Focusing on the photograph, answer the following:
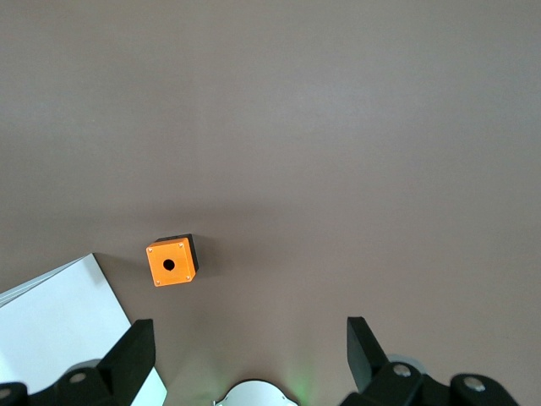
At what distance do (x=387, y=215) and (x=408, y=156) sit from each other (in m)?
0.120

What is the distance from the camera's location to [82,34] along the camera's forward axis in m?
0.597

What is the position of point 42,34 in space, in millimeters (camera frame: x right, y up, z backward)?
(-424, 314, -599)

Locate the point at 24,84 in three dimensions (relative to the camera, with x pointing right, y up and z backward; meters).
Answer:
(-0.471, 0.228, -0.615)

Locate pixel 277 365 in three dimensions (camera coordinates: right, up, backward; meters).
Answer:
(0.011, -0.353, -0.712)

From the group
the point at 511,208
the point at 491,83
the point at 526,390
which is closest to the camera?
the point at 491,83

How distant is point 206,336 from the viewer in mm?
702

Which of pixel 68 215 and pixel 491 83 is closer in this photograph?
pixel 491 83

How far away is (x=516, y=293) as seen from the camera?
2.209 ft

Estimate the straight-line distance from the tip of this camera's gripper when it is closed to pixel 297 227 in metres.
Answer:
0.496

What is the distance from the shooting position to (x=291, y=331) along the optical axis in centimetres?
69.7

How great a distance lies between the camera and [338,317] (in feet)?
2.261

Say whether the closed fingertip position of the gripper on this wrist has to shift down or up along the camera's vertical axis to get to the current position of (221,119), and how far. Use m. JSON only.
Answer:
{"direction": "up", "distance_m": 0.220}

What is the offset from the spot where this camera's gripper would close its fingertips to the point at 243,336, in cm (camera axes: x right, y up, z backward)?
(-5.1, -22.3, -53.7)

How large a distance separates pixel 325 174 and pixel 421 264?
0.894ft

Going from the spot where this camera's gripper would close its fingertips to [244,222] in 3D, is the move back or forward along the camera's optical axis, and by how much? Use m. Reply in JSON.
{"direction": "forward", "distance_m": 0.492}

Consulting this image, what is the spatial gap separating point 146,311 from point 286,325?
0.979 ft

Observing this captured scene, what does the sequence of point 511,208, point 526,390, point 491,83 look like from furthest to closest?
point 526,390 > point 511,208 > point 491,83

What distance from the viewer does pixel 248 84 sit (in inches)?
23.96

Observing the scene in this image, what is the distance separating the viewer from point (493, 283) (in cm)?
67.0

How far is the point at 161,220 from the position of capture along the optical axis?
2.157 feet

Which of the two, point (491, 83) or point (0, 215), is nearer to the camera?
point (491, 83)

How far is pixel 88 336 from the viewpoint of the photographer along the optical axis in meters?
0.563

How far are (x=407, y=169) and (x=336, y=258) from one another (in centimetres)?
22.2

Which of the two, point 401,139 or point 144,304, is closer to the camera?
point 401,139

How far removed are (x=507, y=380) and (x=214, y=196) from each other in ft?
2.453

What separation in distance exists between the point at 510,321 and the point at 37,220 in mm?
1007
